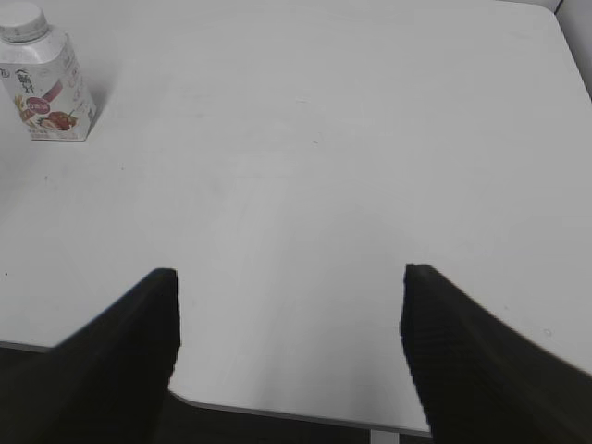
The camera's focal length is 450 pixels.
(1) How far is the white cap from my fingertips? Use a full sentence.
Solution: From the end effector fingertips to the white cap it is 0.382 meters.
